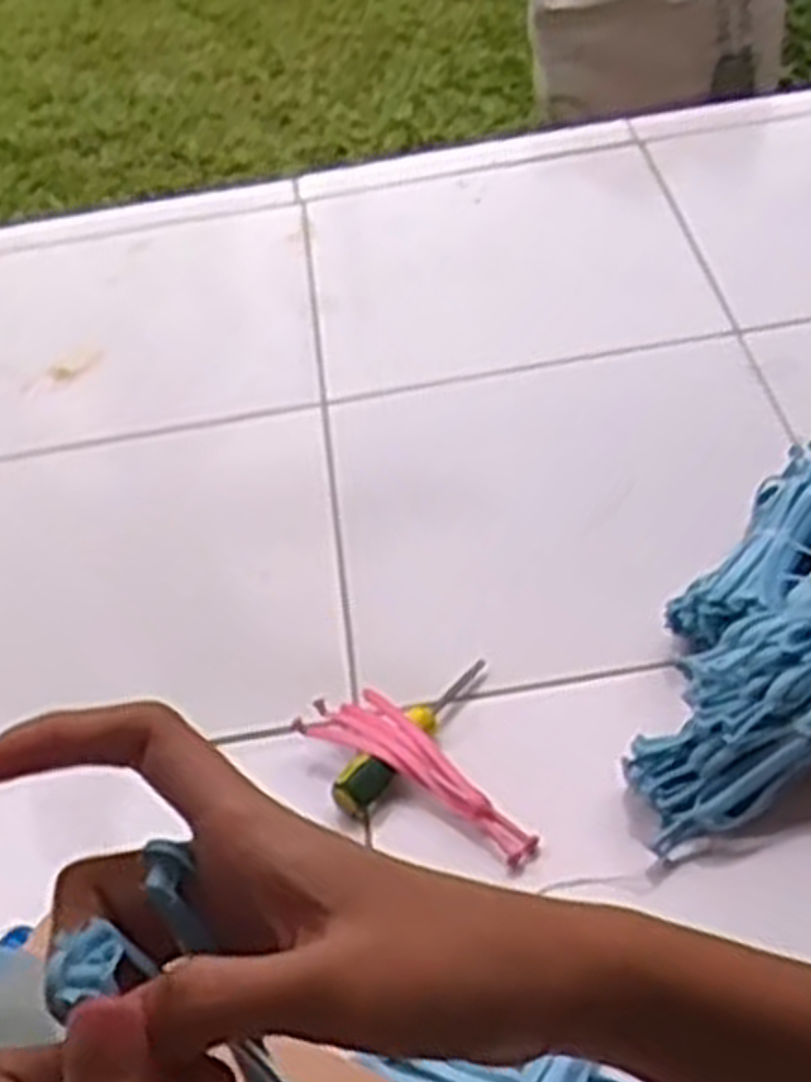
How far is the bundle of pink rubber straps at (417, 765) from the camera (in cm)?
92.3
